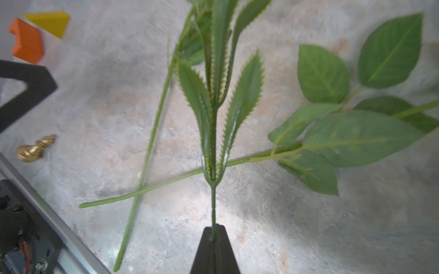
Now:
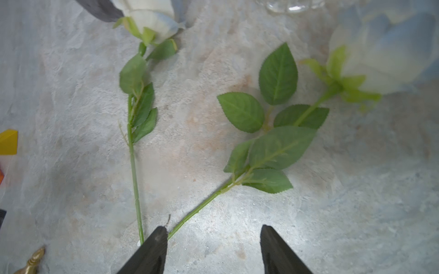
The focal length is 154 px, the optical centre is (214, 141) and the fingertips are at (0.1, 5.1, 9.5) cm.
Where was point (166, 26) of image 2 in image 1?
out of view
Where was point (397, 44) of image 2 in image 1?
out of view
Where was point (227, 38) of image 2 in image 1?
out of view
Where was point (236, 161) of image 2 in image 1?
[288, 131]
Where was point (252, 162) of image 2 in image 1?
[307, 140]
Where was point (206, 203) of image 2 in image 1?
[225, 166]
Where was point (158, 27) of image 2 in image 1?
out of view
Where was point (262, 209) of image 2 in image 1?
[288, 203]
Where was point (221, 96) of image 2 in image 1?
[303, 48]
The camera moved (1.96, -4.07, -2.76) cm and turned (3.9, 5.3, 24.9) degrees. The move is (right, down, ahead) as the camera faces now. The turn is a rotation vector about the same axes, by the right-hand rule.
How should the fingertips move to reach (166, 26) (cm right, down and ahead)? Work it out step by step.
In image 1: out of view, so can't triangulate
Depth by eye: about 17.9 cm
Right of the camera: about -5.6 cm
Down from the camera: about -12.5 cm
Offset = (right, down, depth) - fingertips = (-5.6, -12.5, 17.9) - (0.1, 5.1, 9.5) = (-5.7, -17.6, 8.4) cm
Between the fingers? no
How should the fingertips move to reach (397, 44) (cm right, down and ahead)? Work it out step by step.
In image 1: out of view, so can't triangulate
Depth by eye: about 9.5 cm
Right of the camera: about 11.3 cm
Down from the camera: about -5.6 cm
Offset = (right, down, depth) - fingertips = (11.3, -5.6, 9.5) - (0.1, 5.1, 9.5) = (11.2, -10.7, 0.0) cm
Between the fingers? no
